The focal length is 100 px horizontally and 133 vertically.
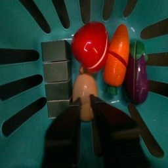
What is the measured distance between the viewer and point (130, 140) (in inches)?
2.79

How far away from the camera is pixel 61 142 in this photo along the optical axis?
0.227 feet

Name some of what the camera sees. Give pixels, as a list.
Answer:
- egg (84, 85)
- carrot (116, 56)
- teal basket (26, 39)
- eggplant (136, 72)
- red tomato (90, 44)
- grey block (58, 79)

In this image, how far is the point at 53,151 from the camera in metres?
0.07

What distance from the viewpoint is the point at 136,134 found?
0.234 ft

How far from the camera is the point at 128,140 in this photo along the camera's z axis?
0.233 feet
